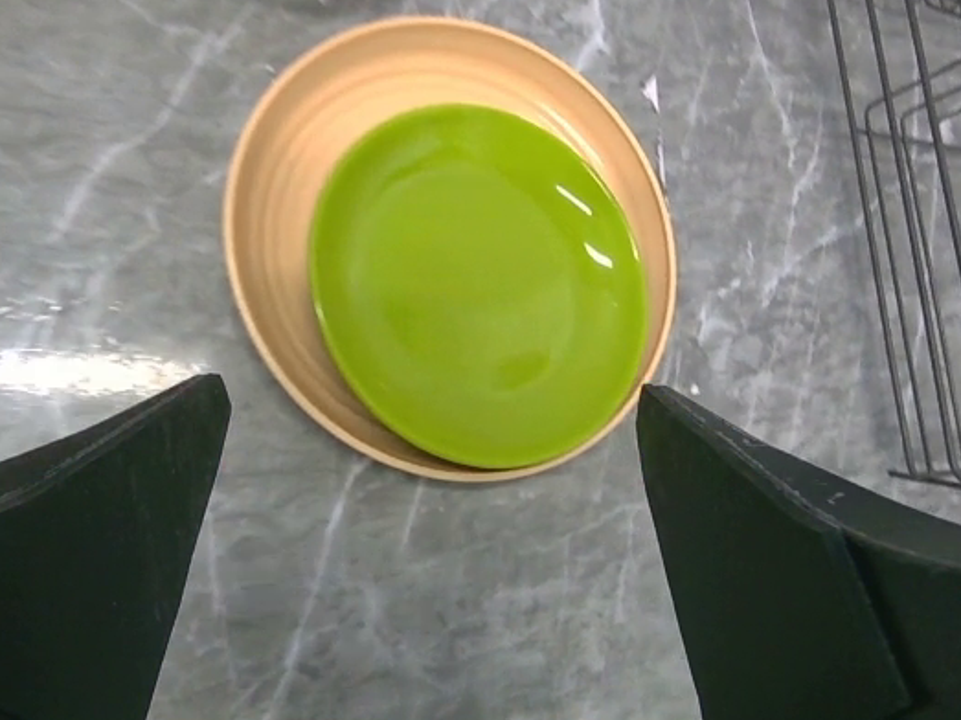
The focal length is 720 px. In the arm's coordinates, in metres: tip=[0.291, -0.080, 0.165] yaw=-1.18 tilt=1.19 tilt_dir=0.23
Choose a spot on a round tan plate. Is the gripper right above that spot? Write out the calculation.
Round tan plate: pixel (287, 160)
Spot straight below the gripper: (307, 452)
Gap right in the image ≈ -0.019 m
Gap up in the image ≈ 0.115 m
Image right, in the arm's axes = (cos(yaw), sin(yaw)) = (cos(-1.18), sin(-1.18)) = (0.381, -0.925)
Image up, in the arm's axes = (-sin(yaw), cos(yaw)) = (0.925, 0.381)
Move = gap right × image right + gap up × image up = -0.019 × (0.381, -0.925) + 0.115 × (0.925, 0.381) = (0.099, 0.061) m
Target = tip + move = (0.291, -0.080) + (0.099, 0.061) = (0.390, -0.019) m
Length of the move = √(0.099² + 0.061²) = 0.116 m
Lined up (within 0.02 m)? 0.116 ≥ 0.02, so no
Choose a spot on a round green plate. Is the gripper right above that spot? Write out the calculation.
Round green plate: pixel (476, 280)
Spot straight below the gripper: (307, 452)
Gap right in the image ≈ 0.063 m
Gap up in the image ≈ 0.074 m
Image right, in the arm's axes = (cos(yaw), sin(yaw)) = (cos(-1.18), sin(-1.18)) = (0.381, -0.925)
Image up, in the arm's axes = (-sin(yaw), cos(yaw)) = (0.925, 0.381)
Move = gap right × image right + gap up × image up = 0.063 × (0.381, -0.925) + 0.074 × (0.925, 0.381) = (0.092, -0.030) m
Target = tip + move = (0.291, -0.080) + (0.092, -0.030) = (0.383, -0.110) m
Length of the move = √(0.092² + (-0.030)²) = 0.097 m
Lined up (within 0.02 m)? 0.097 ≥ 0.02, so no
